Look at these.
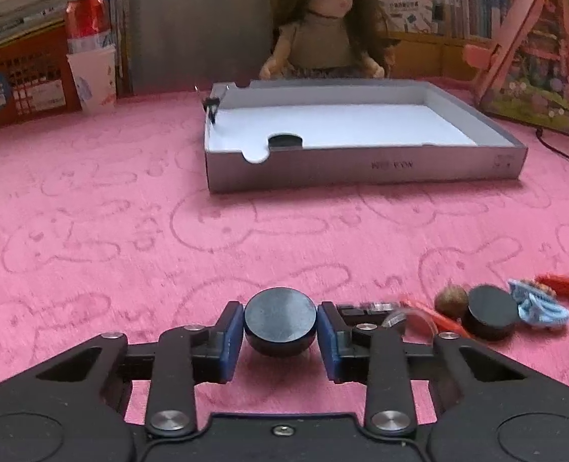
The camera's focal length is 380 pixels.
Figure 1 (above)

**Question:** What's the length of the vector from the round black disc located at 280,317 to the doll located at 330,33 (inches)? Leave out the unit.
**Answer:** 18.9

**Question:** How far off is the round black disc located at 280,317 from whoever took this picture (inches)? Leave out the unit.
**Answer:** 5.8

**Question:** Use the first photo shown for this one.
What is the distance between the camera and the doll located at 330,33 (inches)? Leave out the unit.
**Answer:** 19.5

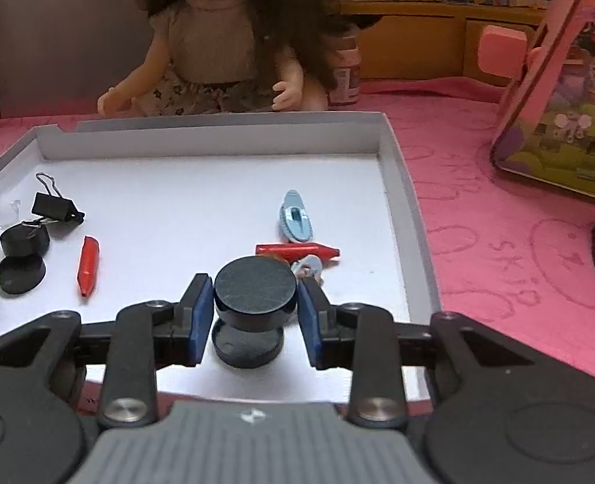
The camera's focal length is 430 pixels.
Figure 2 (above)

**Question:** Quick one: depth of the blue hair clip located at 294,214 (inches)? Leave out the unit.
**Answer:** 10.3

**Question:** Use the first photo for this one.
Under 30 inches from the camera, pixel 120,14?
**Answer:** Yes

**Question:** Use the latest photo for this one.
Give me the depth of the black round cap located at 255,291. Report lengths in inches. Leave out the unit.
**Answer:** 5.4

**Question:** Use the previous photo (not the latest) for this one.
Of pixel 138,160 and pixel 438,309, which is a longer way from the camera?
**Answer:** pixel 138,160

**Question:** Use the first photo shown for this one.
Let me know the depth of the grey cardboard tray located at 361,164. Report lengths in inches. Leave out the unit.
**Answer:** 11.6

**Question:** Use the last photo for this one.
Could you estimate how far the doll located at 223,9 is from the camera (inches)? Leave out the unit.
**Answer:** 12.7

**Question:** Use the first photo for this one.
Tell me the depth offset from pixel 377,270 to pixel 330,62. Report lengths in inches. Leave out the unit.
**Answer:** 11.6

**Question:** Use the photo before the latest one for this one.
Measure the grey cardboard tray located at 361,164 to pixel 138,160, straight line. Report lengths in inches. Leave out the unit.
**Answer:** 8.5

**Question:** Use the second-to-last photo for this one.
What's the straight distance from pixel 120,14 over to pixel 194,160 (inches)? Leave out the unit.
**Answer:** 14.0

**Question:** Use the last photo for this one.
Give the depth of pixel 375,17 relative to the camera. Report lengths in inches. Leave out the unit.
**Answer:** 15.6

